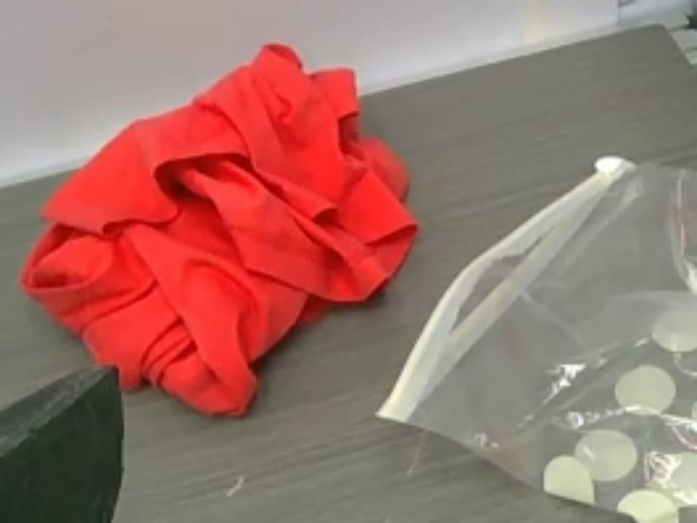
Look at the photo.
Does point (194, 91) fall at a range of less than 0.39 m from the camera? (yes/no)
no
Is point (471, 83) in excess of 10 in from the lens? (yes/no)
yes
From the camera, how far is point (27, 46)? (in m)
0.725 m
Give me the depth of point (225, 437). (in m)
0.547 m
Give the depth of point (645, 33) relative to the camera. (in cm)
72.3 cm
